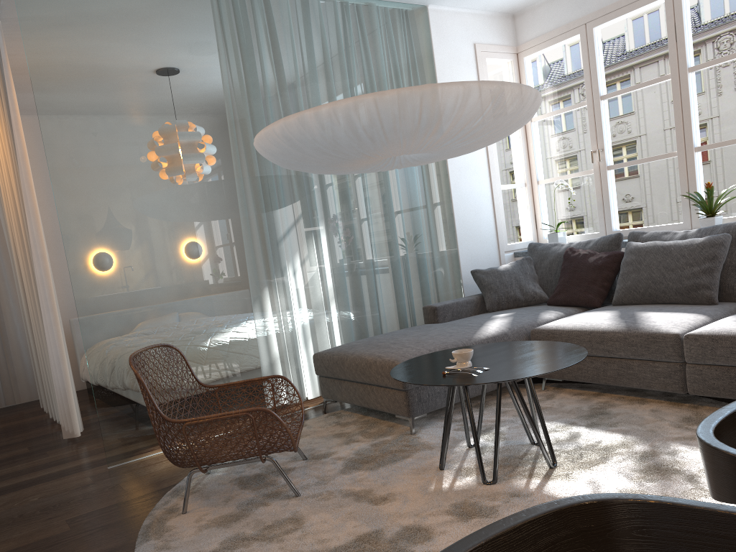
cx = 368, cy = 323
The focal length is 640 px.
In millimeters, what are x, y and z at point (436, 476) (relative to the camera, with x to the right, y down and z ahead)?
(298, 661, 2756)

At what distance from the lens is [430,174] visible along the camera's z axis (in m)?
4.92

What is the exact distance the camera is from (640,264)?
396cm

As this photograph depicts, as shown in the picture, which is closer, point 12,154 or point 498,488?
point 498,488

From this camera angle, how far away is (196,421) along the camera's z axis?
103 inches

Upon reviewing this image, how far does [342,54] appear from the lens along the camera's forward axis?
446cm

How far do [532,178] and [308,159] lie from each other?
10.1 ft

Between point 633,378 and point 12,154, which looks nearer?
point 633,378

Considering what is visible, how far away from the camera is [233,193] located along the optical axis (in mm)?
4024

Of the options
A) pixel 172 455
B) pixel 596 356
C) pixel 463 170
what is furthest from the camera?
pixel 463 170

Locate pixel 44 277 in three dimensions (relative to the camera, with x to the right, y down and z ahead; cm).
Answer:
(-213, -30, 417)

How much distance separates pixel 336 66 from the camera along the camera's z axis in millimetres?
4427

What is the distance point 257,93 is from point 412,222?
146 cm

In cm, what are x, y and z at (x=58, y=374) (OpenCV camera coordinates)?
(-206, 33, 423)

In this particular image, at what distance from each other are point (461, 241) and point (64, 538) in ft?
11.6

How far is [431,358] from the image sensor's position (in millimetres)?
3006

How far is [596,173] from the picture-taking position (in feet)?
16.5

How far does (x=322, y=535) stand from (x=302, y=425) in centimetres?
87

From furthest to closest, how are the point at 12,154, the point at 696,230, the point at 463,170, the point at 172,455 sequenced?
the point at 463,170
the point at 12,154
the point at 696,230
the point at 172,455

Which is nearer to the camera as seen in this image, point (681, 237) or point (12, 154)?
point (681, 237)

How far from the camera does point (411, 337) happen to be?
12.9 ft

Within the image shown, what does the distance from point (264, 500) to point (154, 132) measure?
89.7 inches

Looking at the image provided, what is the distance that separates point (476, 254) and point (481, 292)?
321 millimetres
